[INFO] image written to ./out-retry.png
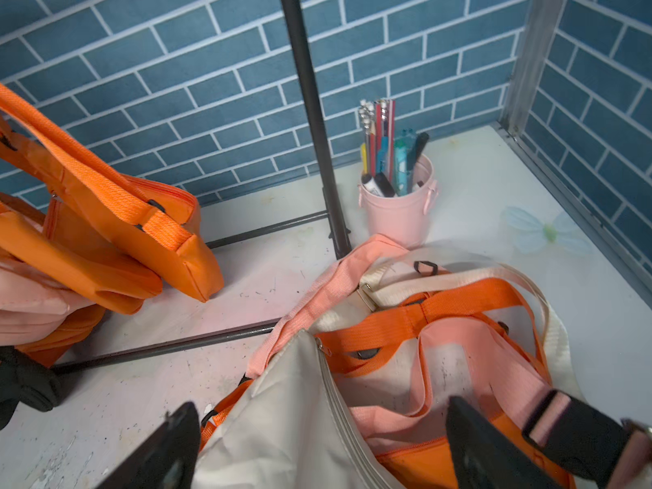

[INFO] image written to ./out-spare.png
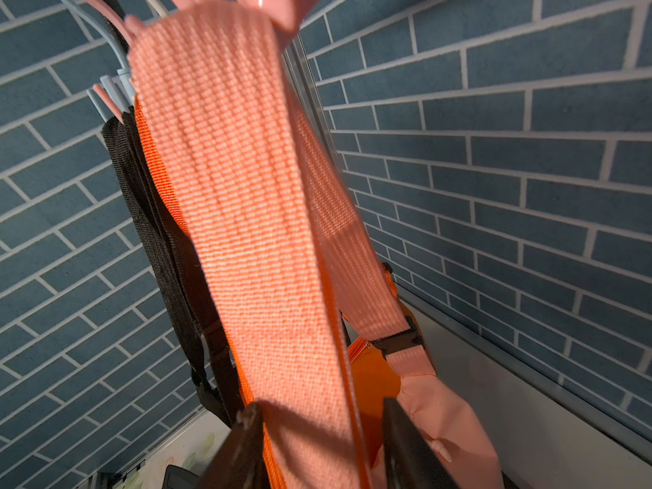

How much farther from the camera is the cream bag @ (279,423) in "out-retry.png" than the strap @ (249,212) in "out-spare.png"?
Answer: 14.2 centimeters.
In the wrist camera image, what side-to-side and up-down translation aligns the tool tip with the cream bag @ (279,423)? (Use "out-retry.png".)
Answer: Left by 2.8 centimeters and down by 11.3 centimeters.
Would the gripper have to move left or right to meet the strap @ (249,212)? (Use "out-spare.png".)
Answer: Left.
